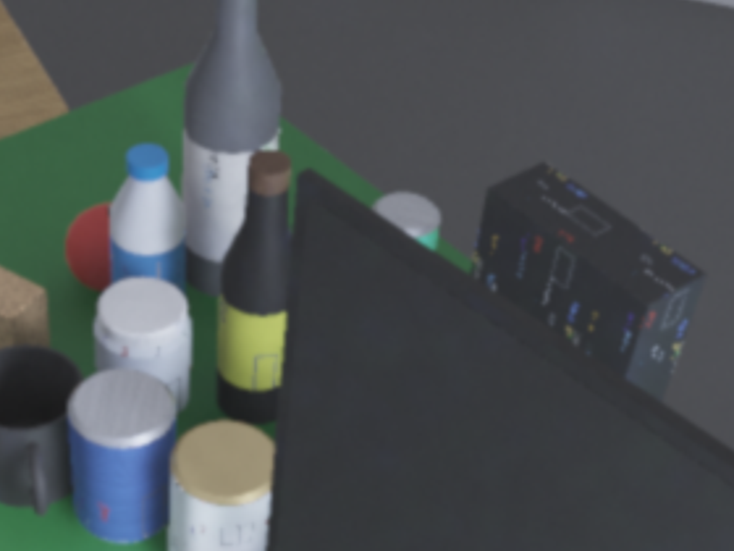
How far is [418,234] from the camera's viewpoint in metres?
1.092

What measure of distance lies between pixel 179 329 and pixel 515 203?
0.843ft

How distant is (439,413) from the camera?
67.9cm

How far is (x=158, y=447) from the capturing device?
0.950m

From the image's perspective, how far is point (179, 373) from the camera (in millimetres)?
1068

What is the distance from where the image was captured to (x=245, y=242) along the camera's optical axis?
100.5 cm

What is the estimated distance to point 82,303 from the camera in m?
1.189

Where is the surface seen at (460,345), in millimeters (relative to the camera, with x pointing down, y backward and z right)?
(31, -646, 41)

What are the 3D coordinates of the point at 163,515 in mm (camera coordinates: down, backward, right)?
(172, -1004, -145)

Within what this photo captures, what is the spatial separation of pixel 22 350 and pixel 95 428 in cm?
12.6

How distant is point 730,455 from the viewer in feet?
1.859

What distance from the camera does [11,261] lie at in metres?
1.220
